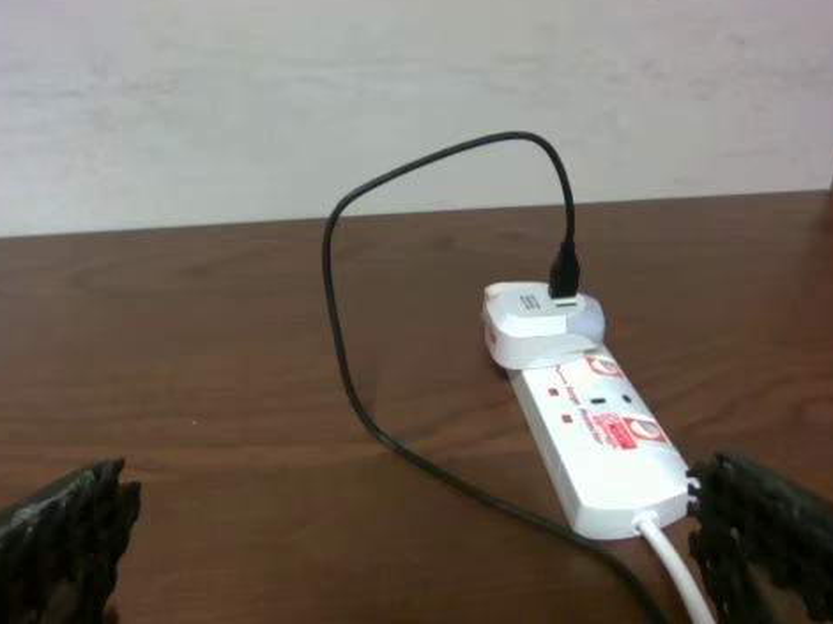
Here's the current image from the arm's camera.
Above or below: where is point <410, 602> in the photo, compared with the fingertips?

below

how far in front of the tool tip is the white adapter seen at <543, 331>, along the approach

approximately 22.7 cm

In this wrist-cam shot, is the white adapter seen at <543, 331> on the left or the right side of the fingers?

right

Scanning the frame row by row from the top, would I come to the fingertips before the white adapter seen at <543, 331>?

no

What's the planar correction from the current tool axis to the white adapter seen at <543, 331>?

8.3 cm right, then 8.3 cm down

